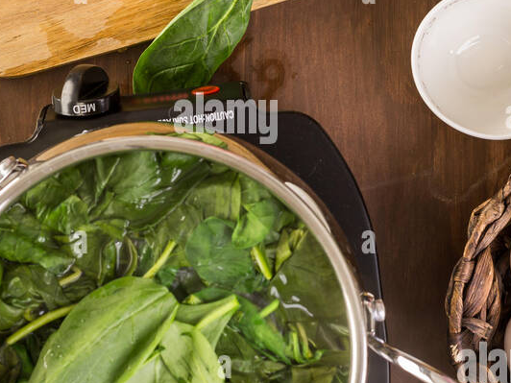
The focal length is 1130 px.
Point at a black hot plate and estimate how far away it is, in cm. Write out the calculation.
Location: (283, 148)
Opposite edges: (74, 69), (388, 369)
Size in pixels = √((388 − 74)² + (369 − 69)²) = 434 px
True size ≈ 22.5 cm
Depth = focal length × true size ÷ size in pixels = 1130 × 22.5 ÷ 434 = 58.6 cm
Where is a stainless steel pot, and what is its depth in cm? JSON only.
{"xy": [149, 137], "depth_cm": 50.1}
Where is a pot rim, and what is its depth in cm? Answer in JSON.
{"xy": [168, 144], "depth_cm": 50.0}
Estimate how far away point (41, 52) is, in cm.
63.9
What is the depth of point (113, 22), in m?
0.638
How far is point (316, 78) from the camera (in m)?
0.655
